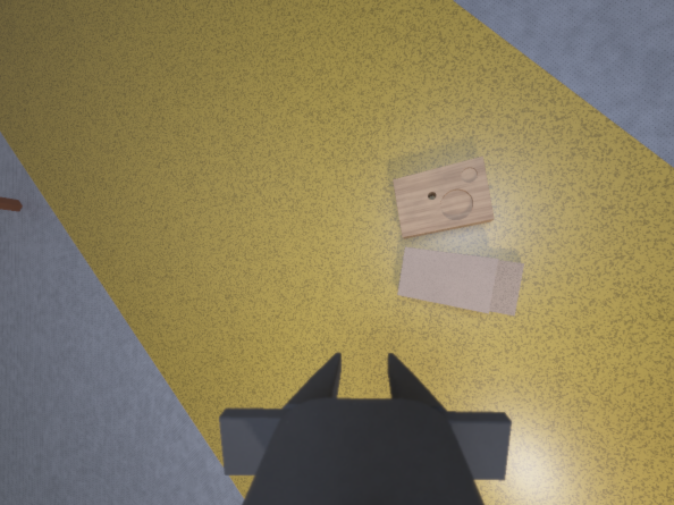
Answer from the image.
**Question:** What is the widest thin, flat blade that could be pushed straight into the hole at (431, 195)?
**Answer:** 1.2 cm.

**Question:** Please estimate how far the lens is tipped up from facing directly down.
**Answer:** 21 degrees.

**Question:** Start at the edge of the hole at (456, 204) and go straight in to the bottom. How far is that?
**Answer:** 0.6 cm.

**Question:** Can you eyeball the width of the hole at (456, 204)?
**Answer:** 4.6 cm.

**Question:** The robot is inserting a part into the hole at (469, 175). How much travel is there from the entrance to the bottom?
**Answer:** 0.4 cm.

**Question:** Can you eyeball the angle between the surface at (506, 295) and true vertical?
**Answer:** 90 degrees.

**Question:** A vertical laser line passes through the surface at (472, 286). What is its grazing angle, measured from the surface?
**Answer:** 81 degrees.

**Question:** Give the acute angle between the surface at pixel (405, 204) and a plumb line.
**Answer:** 90 degrees.

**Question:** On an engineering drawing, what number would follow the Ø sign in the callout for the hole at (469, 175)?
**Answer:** 2.2 cm.

